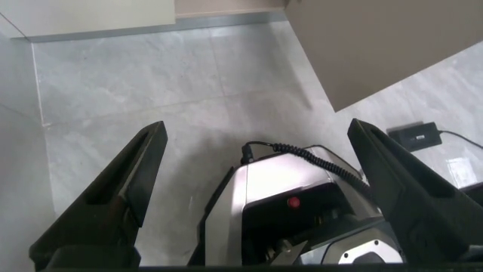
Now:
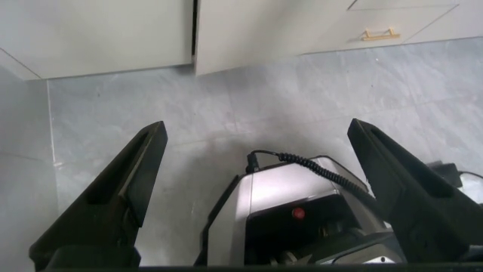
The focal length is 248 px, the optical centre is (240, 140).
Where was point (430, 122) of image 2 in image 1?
[412, 85]
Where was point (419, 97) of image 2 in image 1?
hidden
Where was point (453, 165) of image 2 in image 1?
[434, 124]
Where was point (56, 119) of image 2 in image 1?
[43, 81]
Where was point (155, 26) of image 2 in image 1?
out of view
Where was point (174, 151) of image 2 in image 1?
[162, 112]
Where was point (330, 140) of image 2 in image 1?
[316, 101]
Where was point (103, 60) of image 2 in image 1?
[87, 16]
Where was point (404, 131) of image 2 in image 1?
[387, 93]
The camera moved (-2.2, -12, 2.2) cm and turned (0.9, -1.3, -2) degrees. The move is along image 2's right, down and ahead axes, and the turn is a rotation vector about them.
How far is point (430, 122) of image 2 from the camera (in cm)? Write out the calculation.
Match in image 1: (412, 85)
Lens distortion: small
With the camera's turn undone = (412, 85) rotated by (-0.9, 1.3, 2) degrees = (422, 94)
Shift in y = 94 - 122 = -28 px
Pixels from centre = 94 - 140 = -46 px
Depth = (focal length * move down - pixels from centre * move ahead) / shift = (248 * (-12) - (-46) * 2.2) / (-28) = (-2976 - (-101.2)) / (-28) = -2874.8 / (-28) = 102.7 cm
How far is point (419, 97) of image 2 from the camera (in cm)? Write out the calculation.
Match in image 1: hidden, so can't triangulate
Depth ≈ 103.8 cm
